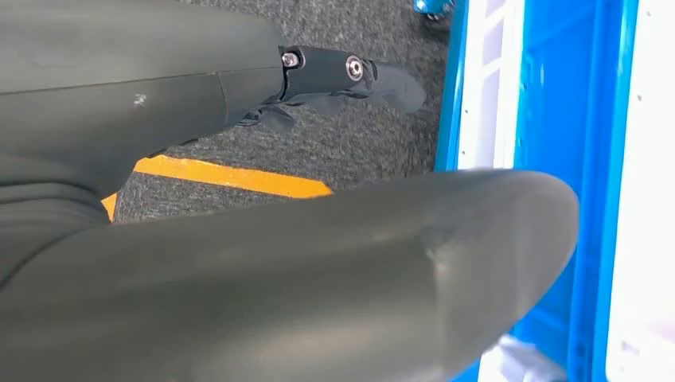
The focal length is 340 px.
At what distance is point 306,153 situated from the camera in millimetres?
500

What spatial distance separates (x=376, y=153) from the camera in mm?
507

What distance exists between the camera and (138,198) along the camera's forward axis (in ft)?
1.615
